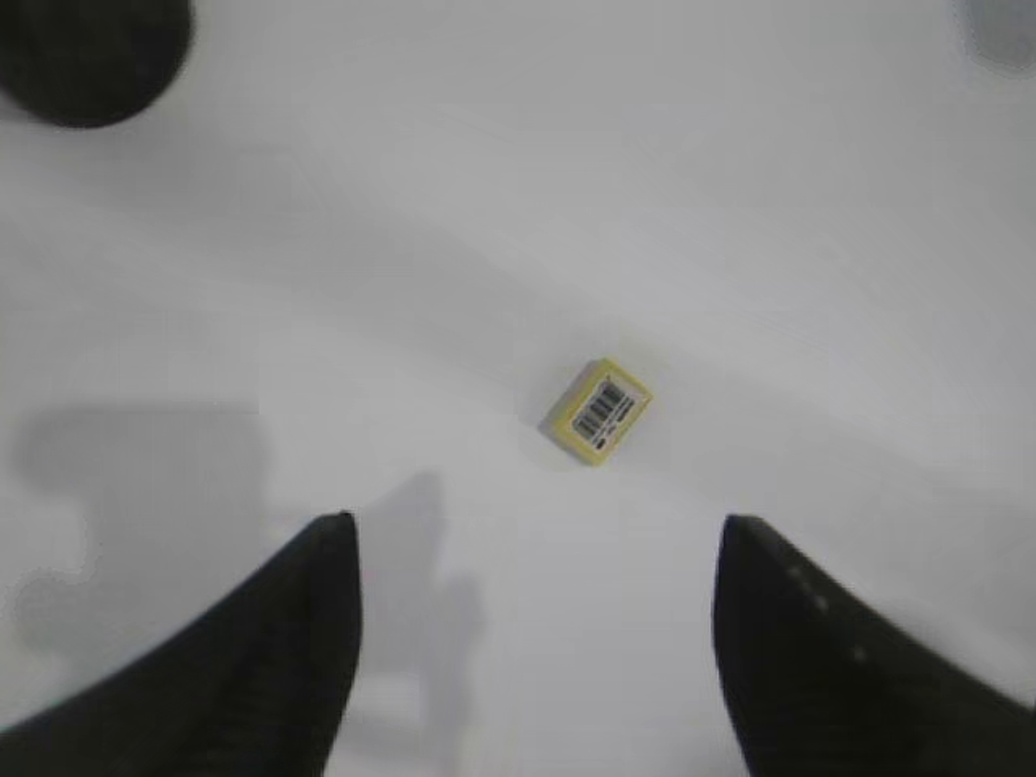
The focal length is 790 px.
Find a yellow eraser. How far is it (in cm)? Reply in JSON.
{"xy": [606, 400], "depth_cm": 26.4}
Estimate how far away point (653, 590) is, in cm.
26.6
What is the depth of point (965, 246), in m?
0.278
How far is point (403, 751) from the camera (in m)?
0.261
